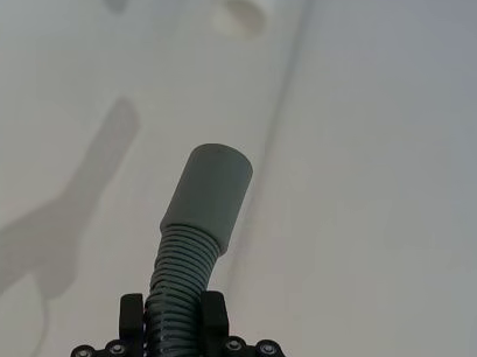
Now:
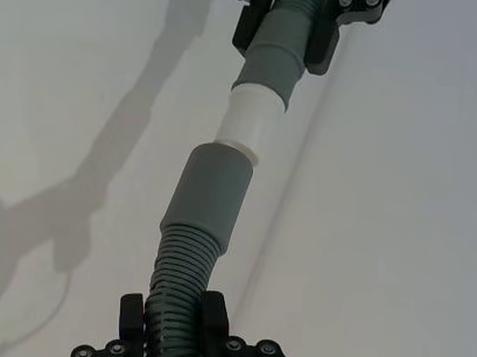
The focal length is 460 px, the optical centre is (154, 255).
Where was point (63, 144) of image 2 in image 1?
[13, 31]
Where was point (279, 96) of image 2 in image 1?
out of view
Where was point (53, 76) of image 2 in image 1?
out of view
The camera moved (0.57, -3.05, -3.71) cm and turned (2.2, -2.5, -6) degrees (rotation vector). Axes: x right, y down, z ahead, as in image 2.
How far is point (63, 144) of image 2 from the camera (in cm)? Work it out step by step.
In image 1: (13, 31)
Lens distortion: small
With the camera's turn undone = (13, 31) rotated by (-2.2, 2.5, 6) degrees = (59, 43)
Parallax in y = 43 - 144 = -101 px
Pixels from centre = 43 - 255 = -212 px
Depth = (focal length · move down - pixels from centre · move ahead) / parallax = (460 · (-3.05) - (-212) · (-3.71)) / (-101) = (-1403 - 786.52) / (-101) = -2189.52 / (-101) = 21.7 cm
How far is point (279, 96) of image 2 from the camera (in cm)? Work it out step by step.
In image 1: out of view, so can't triangulate
Estimated depth ≈ 18.5 cm
